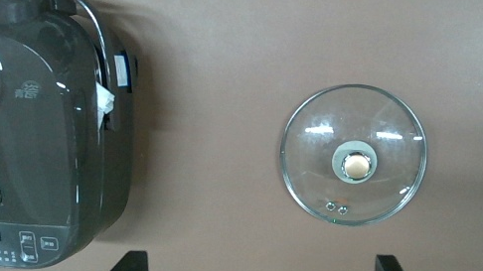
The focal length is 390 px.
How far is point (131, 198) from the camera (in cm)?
67.3
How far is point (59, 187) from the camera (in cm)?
46.9
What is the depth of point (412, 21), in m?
0.60
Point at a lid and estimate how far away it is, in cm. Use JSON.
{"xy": [353, 143], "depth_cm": 61.0}
